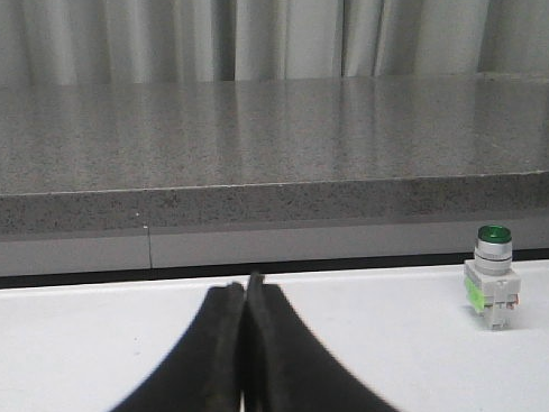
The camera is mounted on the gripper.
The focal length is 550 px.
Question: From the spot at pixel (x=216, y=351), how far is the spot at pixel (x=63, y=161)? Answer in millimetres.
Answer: 552 millimetres

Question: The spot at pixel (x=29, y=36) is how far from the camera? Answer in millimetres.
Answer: 1073 millimetres

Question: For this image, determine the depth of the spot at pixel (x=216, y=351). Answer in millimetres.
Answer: 87 millimetres

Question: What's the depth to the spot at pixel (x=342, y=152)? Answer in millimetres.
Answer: 606 millimetres

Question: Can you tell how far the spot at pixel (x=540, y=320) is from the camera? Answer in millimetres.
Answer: 473 millimetres

